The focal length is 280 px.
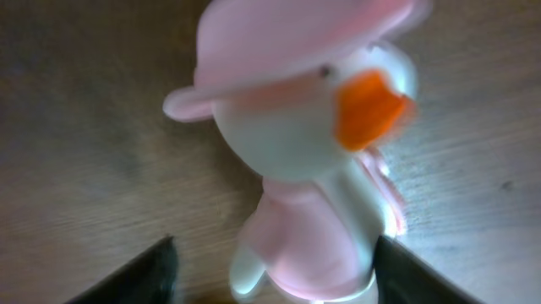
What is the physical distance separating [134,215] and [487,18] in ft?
0.516

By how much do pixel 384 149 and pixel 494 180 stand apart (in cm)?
5.9

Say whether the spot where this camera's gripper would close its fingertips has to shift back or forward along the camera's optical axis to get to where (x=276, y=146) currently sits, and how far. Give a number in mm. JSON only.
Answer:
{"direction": "back", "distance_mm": 20}

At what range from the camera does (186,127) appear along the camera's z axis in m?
0.105

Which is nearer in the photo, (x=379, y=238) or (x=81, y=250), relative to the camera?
(x=379, y=238)

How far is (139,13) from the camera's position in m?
0.088

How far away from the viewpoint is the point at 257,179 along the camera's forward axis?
0.384 feet

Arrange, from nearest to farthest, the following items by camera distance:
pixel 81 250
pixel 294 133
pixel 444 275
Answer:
pixel 294 133 → pixel 81 250 → pixel 444 275

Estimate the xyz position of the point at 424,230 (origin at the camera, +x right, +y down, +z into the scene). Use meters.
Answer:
(0.078, 0.039, 0.135)

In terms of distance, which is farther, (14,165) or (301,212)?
(14,165)

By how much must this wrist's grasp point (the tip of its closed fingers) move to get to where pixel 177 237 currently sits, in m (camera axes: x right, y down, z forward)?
(-0.042, 0.006, 0.033)

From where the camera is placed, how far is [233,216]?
0.409 feet

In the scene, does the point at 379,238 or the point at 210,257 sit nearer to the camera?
the point at 379,238

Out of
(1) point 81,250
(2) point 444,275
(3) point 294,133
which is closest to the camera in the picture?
(3) point 294,133

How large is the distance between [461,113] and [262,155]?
0.289 feet

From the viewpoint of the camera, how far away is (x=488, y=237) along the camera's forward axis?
0.461 feet

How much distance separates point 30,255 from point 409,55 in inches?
7.28

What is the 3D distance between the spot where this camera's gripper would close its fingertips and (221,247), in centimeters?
4.5

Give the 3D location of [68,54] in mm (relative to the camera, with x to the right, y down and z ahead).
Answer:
(-67, -33, 91)

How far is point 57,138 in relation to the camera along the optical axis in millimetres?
104

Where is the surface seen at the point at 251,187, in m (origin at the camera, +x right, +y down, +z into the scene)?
(-0.007, 0.016, 0.118)

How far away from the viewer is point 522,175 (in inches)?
4.91

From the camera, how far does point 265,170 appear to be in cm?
7.8

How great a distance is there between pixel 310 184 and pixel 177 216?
0.072 m

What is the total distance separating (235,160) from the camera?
4.44 inches

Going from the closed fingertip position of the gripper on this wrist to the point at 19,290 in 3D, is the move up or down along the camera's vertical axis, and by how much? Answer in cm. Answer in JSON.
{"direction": "down", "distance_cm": 3.5}

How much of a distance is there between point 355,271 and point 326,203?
23mm
